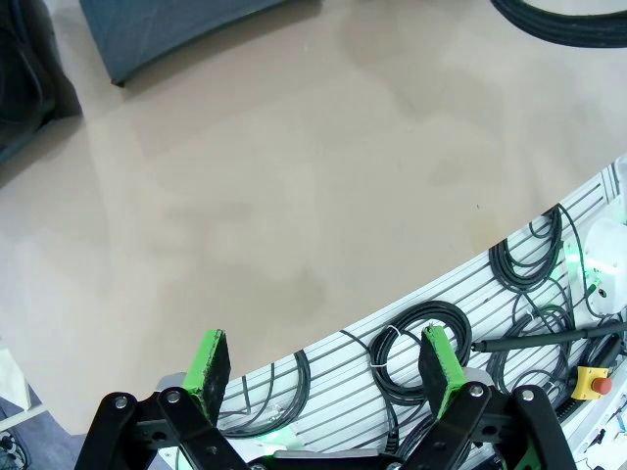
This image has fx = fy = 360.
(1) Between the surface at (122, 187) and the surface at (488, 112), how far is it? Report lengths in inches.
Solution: Approx. 15.9 in
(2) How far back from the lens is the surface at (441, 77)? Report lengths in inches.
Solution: Approx. 13.5 in
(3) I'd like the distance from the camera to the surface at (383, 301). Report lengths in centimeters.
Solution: Approx. 36.8 cm
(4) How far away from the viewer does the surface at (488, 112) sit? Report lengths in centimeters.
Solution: Approx. 35.5 cm
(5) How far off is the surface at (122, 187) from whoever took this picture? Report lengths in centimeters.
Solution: Approx. 31.6 cm
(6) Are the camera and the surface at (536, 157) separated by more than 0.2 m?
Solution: Yes
